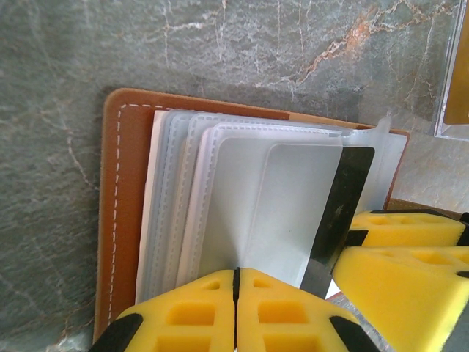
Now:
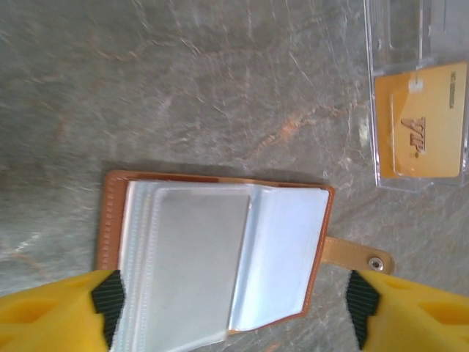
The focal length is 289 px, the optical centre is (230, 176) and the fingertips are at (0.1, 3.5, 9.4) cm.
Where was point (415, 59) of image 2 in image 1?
out of view
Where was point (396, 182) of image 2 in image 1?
[458, 129]
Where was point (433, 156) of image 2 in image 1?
out of view
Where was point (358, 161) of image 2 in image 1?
[425, 100]
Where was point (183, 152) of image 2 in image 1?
[194, 55]
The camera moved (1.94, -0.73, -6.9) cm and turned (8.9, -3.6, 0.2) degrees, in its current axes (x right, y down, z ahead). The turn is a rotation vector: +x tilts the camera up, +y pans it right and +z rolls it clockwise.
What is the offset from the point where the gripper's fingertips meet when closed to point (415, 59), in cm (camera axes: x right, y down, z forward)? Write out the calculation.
In image 1: out of view, so can't triangulate
Estimated depth: about 20.7 cm
Right of the camera: about 13.4 cm
Down from the camera: about -8.5 cm
From the fingertips = (right, down, depth) - fingertips = (13.4, -8.5, 20.7) - (0.1, 3.5, 9.4) = (13.3, -12.0, 11.3) cm
Between the fingers? no
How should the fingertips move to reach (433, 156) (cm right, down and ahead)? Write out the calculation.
In image 1: out of view, so can't triangulate
Estimated depth: about 22.2 cm
Right of the camera = (x - centre x) * depth / focal length = (433 - 230) * 22.2 / 289 = 15.6 cm
Down from the camera = (y - centre y) * depth / focal length = (156 - 176) * 22.2 / 289 = -1.5 cm
From the fingertips = (right, down, depth) - fingertips = (15.6, -1.5, 22.2) - (0.1, 3.5, 9.4) = (15.5, -5.0, 12.8) cm
Between the fingers? no
